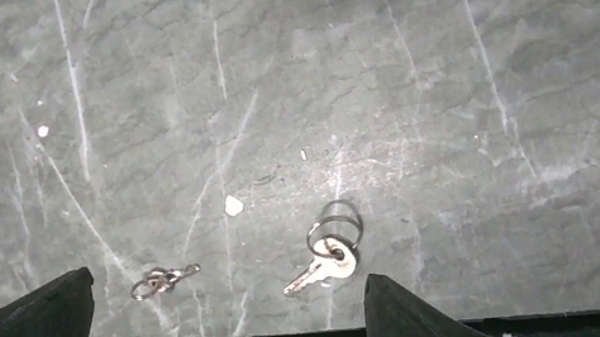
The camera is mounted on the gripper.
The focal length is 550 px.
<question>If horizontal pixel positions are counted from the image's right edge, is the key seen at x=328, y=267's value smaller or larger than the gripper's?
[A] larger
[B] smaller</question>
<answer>B</answer>
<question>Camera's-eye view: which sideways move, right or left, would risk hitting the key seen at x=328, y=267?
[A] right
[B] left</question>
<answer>A</answer>
